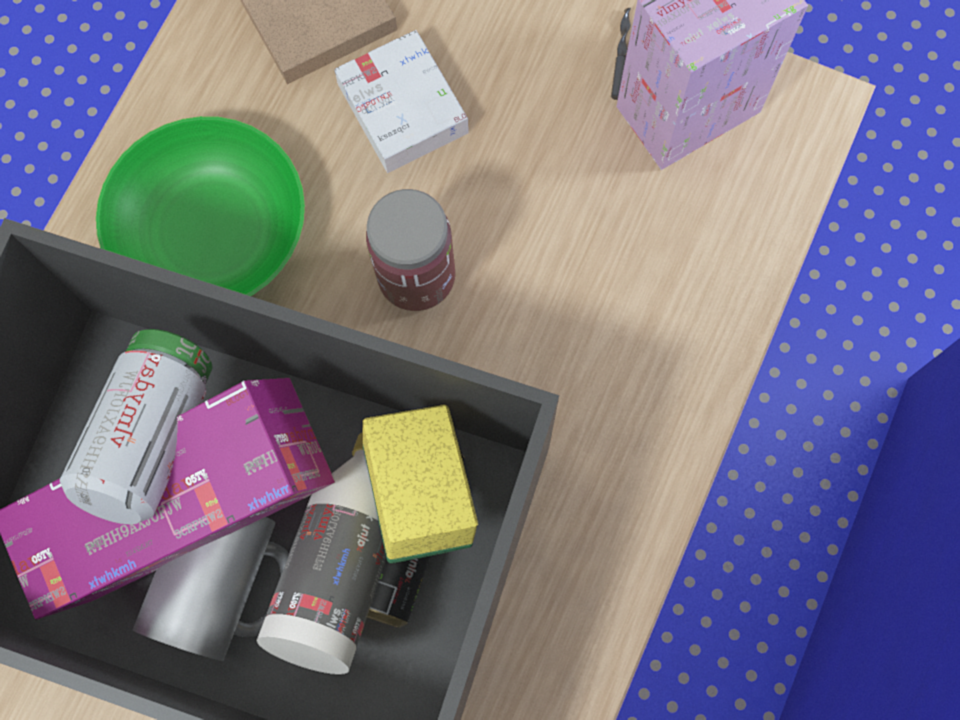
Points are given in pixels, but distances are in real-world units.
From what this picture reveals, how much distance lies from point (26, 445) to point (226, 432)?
23.9cm

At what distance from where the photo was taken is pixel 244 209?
988 mm

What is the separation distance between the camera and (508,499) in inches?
36.41

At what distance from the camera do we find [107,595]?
911 millimetres

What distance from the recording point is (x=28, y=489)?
933mm

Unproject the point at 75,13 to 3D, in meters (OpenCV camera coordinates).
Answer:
(-0.570, -0.488, 1.749)

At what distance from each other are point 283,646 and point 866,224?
1128 mm

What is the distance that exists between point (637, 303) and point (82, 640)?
48.5 centimetres

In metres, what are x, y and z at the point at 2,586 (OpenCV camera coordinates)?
(-0.351, 0.167, 0.914)

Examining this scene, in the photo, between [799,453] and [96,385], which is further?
[799,453]

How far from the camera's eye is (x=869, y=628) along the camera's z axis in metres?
1.261

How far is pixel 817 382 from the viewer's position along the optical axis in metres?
1.592

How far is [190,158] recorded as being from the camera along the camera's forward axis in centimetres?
98.9

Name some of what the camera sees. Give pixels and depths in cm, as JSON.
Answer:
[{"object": "mug", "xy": [208, 592], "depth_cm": 83.5}]

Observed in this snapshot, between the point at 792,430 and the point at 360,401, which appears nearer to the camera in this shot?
the point at 360,401

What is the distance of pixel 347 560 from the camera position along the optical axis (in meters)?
0.800

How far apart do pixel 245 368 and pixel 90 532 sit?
0.196m

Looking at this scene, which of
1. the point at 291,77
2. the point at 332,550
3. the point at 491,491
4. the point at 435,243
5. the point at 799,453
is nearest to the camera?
the point at 332,550
